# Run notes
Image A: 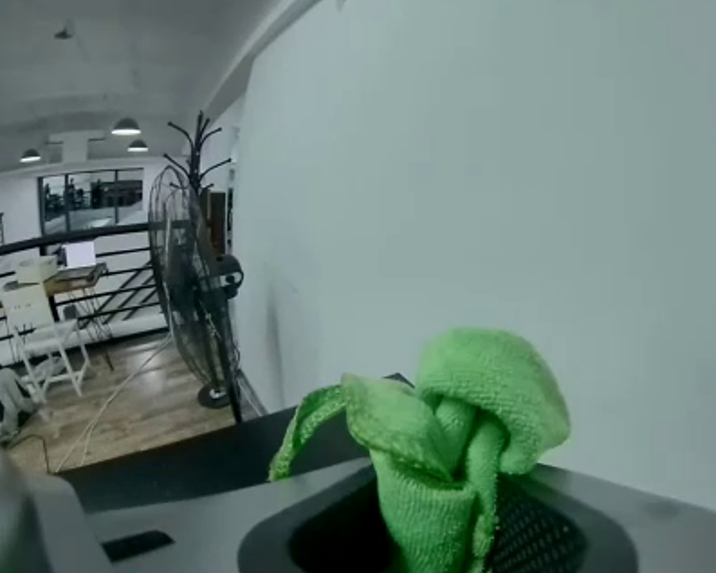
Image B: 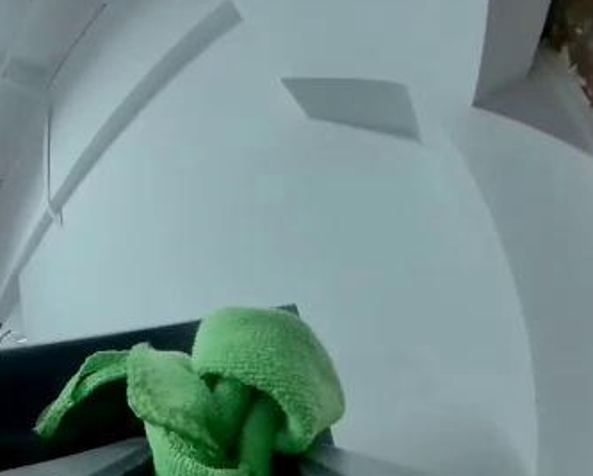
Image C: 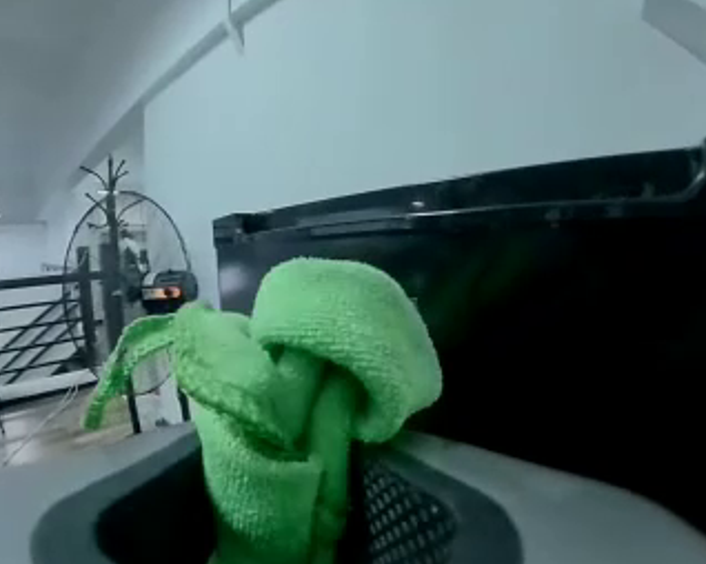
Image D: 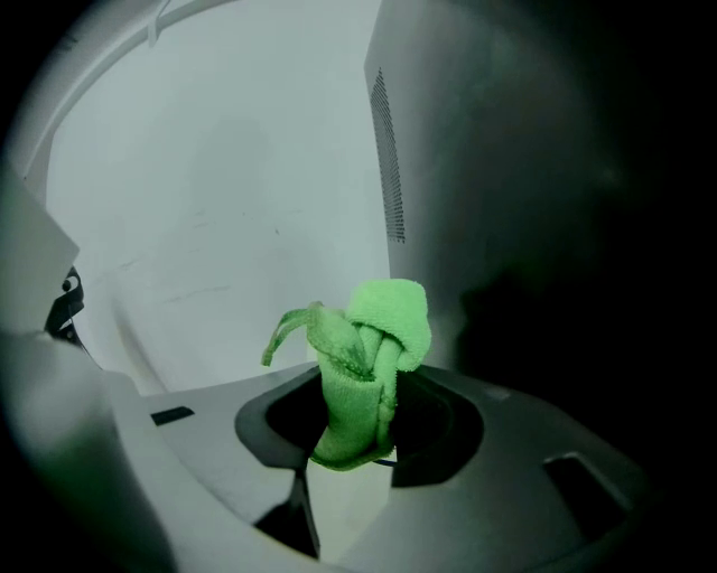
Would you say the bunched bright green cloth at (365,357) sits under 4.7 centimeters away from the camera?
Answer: No
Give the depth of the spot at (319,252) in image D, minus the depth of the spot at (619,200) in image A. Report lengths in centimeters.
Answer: 18.7 centimeters
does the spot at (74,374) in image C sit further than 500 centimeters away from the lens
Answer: No
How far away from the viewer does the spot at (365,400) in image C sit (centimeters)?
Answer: 8.5 centimeters
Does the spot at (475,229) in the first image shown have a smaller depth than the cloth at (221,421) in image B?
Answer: No
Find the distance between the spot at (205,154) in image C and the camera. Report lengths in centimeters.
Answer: 131.8 centimeters
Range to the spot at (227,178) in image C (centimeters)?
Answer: 123.8 centimeters
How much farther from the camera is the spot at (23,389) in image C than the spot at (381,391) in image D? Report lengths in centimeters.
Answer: 186.2 centimeters
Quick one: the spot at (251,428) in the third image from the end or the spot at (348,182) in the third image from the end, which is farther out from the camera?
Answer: The spot at (348,182) in the third image from the end
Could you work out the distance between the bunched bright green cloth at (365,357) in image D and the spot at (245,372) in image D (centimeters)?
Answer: 57.3 centimeters
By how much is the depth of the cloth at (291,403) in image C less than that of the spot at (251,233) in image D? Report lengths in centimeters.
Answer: 28.1 centimeters
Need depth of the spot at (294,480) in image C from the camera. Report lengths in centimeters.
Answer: 7.6 centimeters
